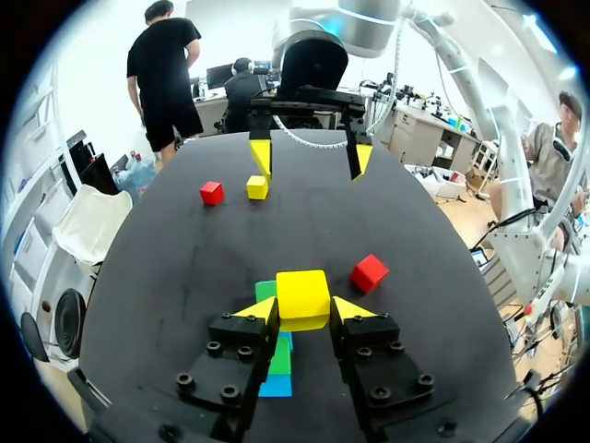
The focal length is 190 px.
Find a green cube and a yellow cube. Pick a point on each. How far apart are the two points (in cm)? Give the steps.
Green cube: at (281, 360), depth ≈ 11.6 cm
Yellow cube: at (256, 186), depth ≈ 31.7 cm
Difference across the image ≈ 17.5 cm
Depth difference = 31.7 − 11.6 = 20.1 cm
Total distance = √(difference across the image² + depth difference²) = √(17.5² + 20.1²) = 26.7 cm
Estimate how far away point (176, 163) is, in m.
0.45
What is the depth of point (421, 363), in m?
0.15
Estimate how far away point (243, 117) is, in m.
1.55
